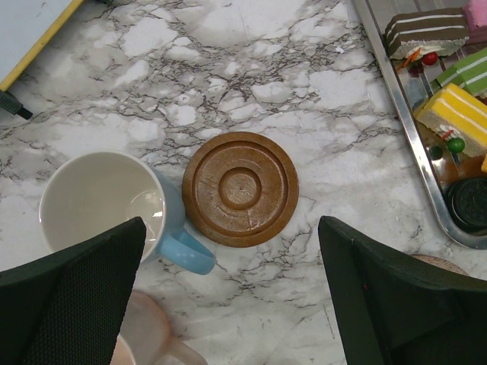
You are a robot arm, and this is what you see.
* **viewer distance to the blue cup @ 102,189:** 24 cm
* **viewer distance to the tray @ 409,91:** 29 cm
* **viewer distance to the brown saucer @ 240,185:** 28 cm
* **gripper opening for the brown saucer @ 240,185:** 11 cm
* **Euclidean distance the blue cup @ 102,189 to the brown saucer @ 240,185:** 12 cm
